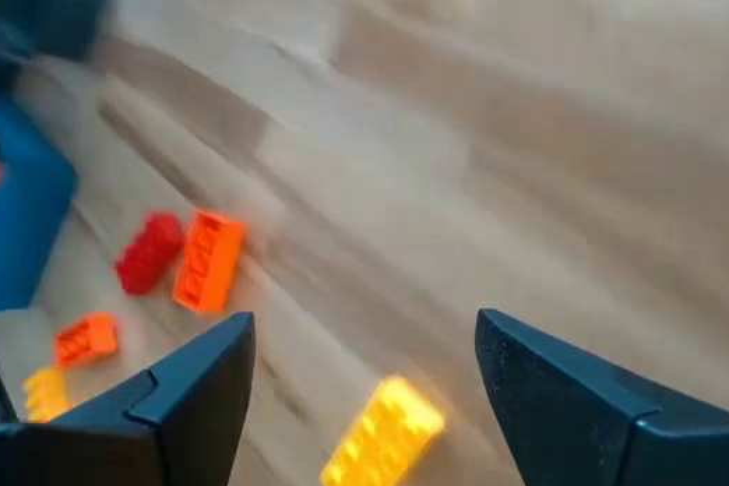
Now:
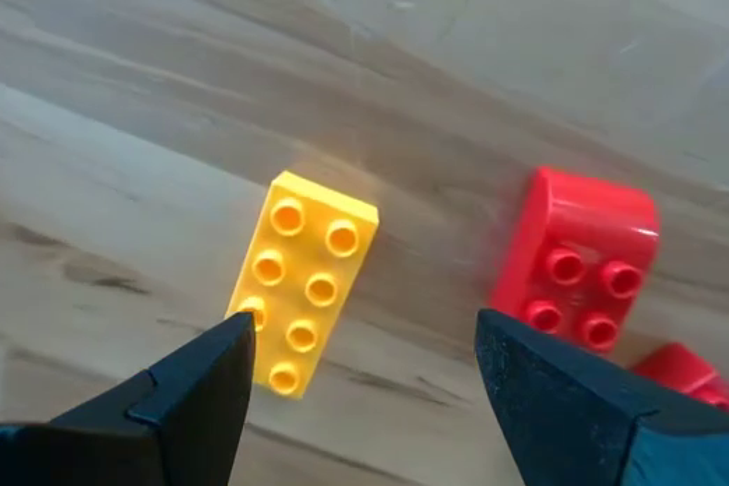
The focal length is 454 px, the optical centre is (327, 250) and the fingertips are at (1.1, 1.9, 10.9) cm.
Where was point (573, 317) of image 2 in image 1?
out of view
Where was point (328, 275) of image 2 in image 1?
[394, 454]
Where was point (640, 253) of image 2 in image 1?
out of view
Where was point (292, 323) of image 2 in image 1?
[367, 475]
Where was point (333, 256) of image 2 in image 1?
[399, 443]
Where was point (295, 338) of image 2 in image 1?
out of view
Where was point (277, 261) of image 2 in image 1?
[369, 431]
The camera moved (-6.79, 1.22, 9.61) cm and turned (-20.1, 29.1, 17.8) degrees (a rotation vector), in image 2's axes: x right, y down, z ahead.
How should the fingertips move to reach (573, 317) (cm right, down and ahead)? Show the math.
In image 1: out of view, so can't triangulate
Depth by eye ≈ 12.9 cm
Right of the camera = (x − centre x) × depth ÷ focal length = (573 − 327) × 12.9 ÷ 454 = 7.0 cm
Down from the camera = (y − centre y) × depth ÷ focal length = (317 − 250) × 12.9 ÷ 454 = 1.9 cm
From the fingertips = (right, down, depth) − fingertips = (7.0, 1.9, 12.9) − (1.1, 1.9, 10.9) = (5.9, 0.0, 2.0) cm
Between the fingers? no
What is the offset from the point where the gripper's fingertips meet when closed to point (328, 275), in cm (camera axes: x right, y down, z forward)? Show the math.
In image 1: (394, 454)
Lens distortion: small
With the camera's turn undone = (394, 454) rotated by (20.1, -29.1, -17.8) degrees = (195, 293)
Disparity in x = 195 − 328 = -133 px
Pixels from centre = 195 − 327 = -132 px
Depth = (focal length × move right − pixels from centre × move ahead) ÷ disparity = (454 × (-6.79) − (-132) × 9.61) ÷ (-133) = (-3082.66 − (-1268.52)) ÷ (-133) = -1814.14 ÷ (-133) = 13.6 cm
Right of the camera = (x − centre x) × depth ÷ focal length = (328 − 327) × 13.6 ÷ 454 = 0.0 cm
Down from the camera = (y − centre y) × depth ÷ focal length = (275 − 250) × 13.6 ÷ 454 = 0.7 cm
From the fingertips = (right, down, depth) − fingertips = (0.0, 0.7, 13.6) − (1.1, 1.9, 10.9) = (-1.1, -1.2, 2.7) cm
Between the fingers? no
